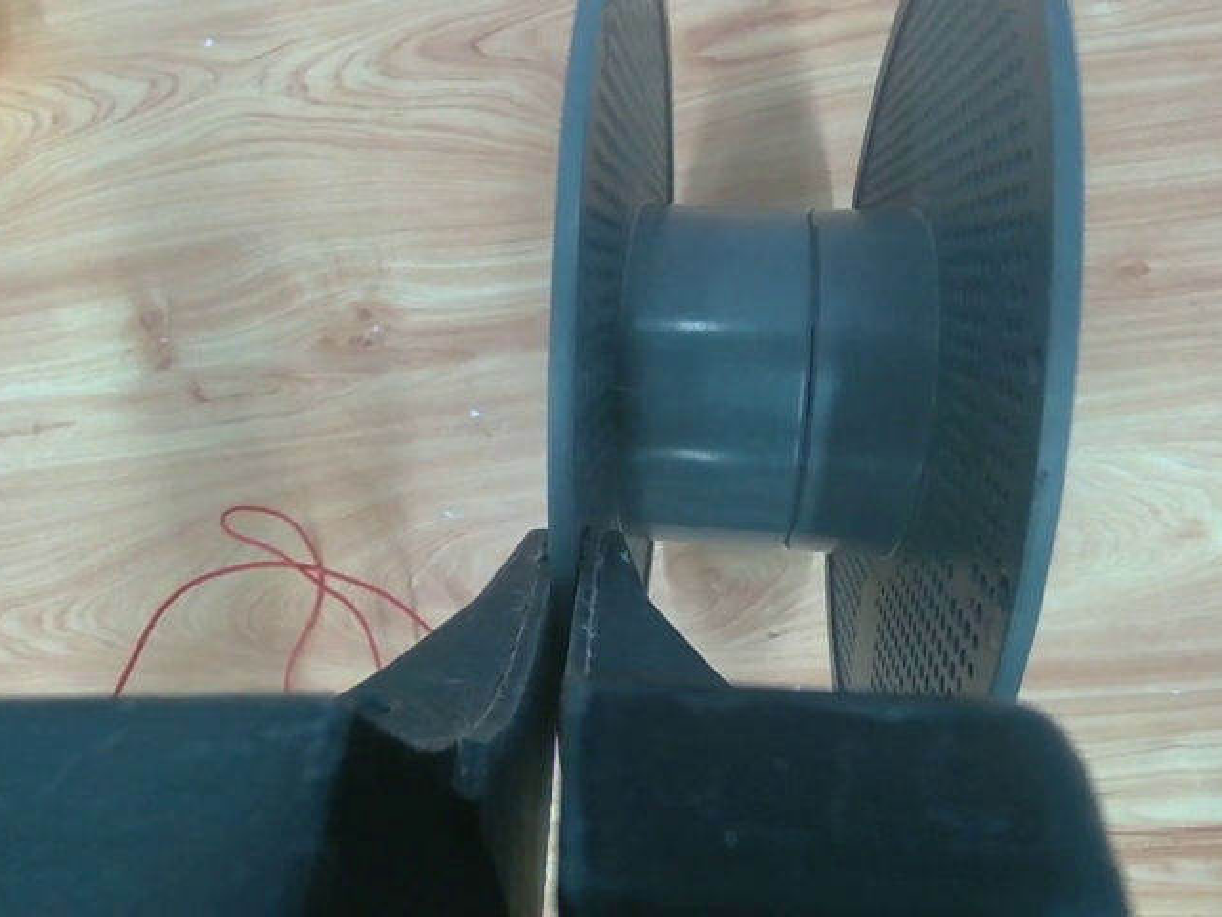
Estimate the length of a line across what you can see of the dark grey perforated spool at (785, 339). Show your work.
Real size: about 6.8 cm
Opposite edges: (551, 332), (1074, 349)
Apparent size = sqrt((1074 - 551)^2 + (349 - 332)^2) = 523 px
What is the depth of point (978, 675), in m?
0.12
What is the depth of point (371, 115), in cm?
31.5
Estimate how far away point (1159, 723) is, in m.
0.28
